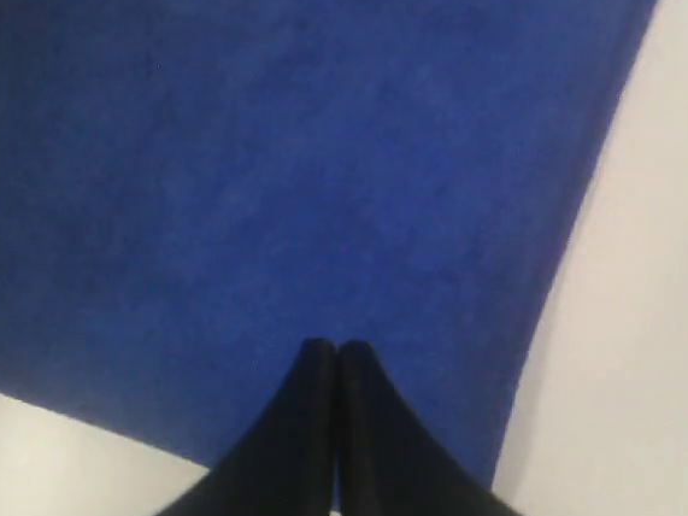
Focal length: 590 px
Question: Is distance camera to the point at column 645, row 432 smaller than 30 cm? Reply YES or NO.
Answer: YES

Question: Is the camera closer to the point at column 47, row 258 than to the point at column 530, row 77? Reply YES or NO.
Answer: NO

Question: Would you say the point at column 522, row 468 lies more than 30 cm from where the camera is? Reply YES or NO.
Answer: NO

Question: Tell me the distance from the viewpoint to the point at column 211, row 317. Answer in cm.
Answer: ~20.0 cm

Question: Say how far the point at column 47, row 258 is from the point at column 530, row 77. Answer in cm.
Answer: ~16.7 cm

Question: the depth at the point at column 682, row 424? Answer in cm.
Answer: ~18.3 cm

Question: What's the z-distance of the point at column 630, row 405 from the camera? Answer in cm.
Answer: ~18.4 cm

